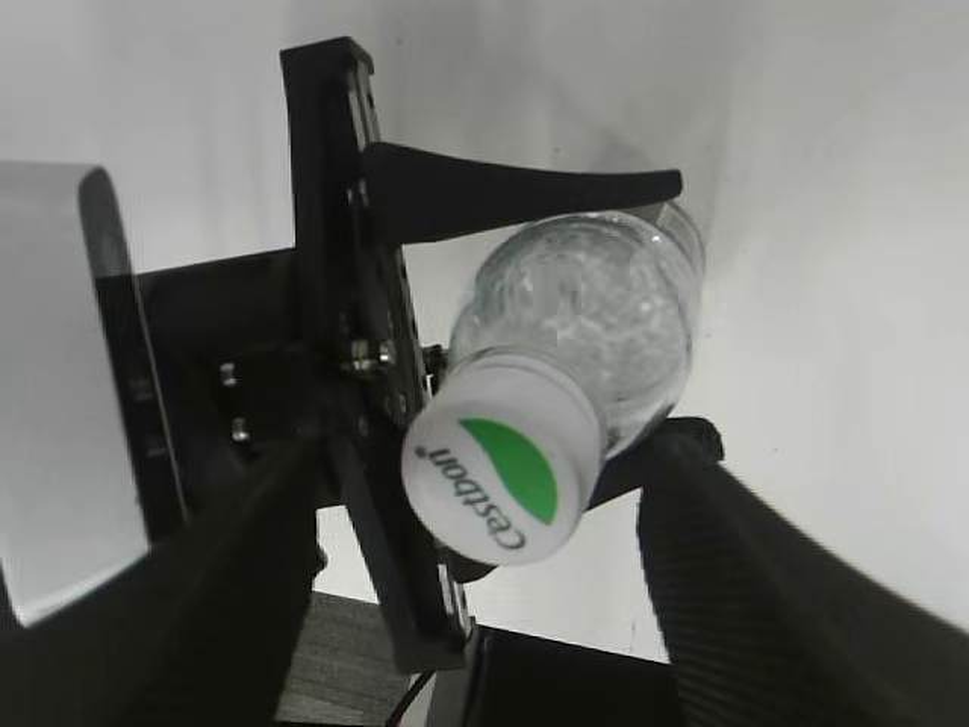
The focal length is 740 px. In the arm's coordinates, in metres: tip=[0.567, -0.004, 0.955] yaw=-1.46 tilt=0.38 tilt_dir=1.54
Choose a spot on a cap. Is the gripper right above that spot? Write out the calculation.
Cap: pixel (500, 474)
Where the gripper would land: (481, 491)
Gap right in the image ≈ 0.004 m
Gap up in the image ≈ 0.006 m
Image right, in the arm's axes = (cos(yaw), sin(yaw)) = (cos(-1.46), sin(-1.46)) = (0.111, -0.994)
Image up, in the arm's axes = (-sin(yaw), cos(yaw)) = (0.994, 0.111)
Move = gap right × image right + gap up × image up = 0.004 × (0.111, -0.994) + 0.006 × (0.994, 0.111) = (0.006, -0.003) m
Target = tip + move = (0.567, -0.004) + (0.006, -0.003) = (0.573, -0.007) m
Length of the move = √(0.006² + (-0.003)²) = 0.007 m
Lined up (within 0.02 m)? 0.007 < 0.02, so yes
